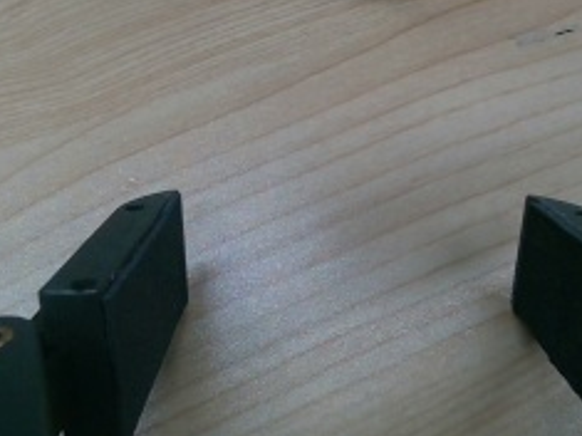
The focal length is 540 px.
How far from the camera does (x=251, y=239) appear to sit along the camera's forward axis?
11.4 centimetres

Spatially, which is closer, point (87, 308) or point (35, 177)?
point (87, 308)

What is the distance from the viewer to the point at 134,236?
0.08 m

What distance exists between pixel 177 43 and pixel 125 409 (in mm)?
100

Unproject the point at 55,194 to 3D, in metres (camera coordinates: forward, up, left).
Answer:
(0.119, 0.005, 0.052)

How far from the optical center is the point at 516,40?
0.460 feet

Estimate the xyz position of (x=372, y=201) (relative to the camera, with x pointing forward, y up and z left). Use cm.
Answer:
(11.8, 0.4, -1.8)

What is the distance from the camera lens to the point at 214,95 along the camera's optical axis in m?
0.13

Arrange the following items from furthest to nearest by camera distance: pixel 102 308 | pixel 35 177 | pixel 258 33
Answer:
pixel 258 33, pixel 35 177, pixel 102 308

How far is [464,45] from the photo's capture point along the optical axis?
0.457ft

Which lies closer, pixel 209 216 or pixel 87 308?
pixel 87 308

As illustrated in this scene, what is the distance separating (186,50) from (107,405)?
0.10 metres

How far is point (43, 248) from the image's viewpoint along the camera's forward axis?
113 mm

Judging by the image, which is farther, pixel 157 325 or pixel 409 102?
pixel 409 102

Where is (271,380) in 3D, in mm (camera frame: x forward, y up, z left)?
(101, -30, 4)

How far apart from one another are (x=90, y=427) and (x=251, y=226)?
0.184 ft

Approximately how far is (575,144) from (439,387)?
68 mm

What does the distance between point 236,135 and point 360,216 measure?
3.5cm

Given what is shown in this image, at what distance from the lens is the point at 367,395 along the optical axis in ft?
0.33

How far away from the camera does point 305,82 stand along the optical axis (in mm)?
134

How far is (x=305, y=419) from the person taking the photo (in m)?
0.10

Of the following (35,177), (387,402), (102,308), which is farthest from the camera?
(35,177)

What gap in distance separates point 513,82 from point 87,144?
10.5 centimetres
